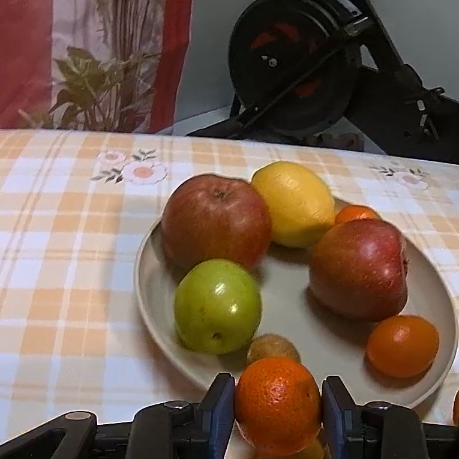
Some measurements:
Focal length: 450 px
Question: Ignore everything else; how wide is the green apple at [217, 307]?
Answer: 1.7 in

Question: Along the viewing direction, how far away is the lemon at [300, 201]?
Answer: 11.1 in

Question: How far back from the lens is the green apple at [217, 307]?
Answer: 8.4 in

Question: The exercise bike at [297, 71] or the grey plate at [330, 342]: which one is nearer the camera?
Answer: The grey plate

